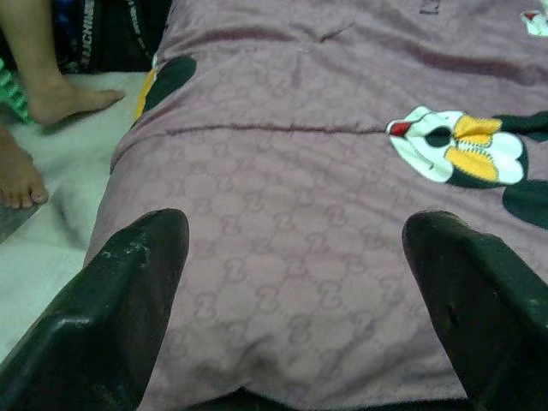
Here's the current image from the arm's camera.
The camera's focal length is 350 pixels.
Prompt: Pick the nearer of the spot at pixel (386,294) and the spot at pixel (175,223).
Response: the spot at pixel (175,223)

Prompt: Pick the nearer of the spot at pixel (336,246) and the spot at pixel (245,30).
Response: the spot at pixel (336,246)

Prompt: Pick the nearer of the spot at pixel (295,199) and the spot at pixel (253,372).
Response: the spot at pixel (253,372)

Prompt: Give me the depth of the spot at pixel (401,390).
Response: approximately 0.189 m

Prompt: distance the spot at pixel (245,30) and the spot at pixel (386,294)
Response: approximately 0.317 m

Prompt: Quick check: how far is the spot at pixel (336,246) from the spot at pixel (295,199)?
Response: approximately 0.041 m

Prompt: how far between the spot at pixel (175,223) and the spot at pixel (253,372)
Response: approximately 0.126 m

